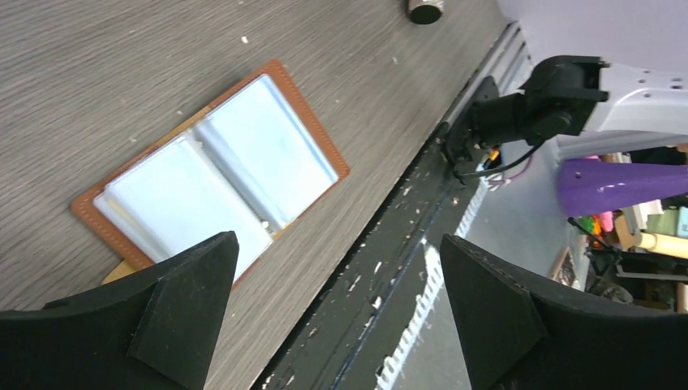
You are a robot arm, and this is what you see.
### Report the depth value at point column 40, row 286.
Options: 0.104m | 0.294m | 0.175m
0.175m

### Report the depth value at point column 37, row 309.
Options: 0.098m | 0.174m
0.174m

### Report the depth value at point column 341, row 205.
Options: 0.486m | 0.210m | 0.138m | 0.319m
0.319m

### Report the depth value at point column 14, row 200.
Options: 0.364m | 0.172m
0.172m

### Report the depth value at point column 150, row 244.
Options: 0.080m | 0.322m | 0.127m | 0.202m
0.202m

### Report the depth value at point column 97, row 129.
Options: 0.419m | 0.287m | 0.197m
0.197m

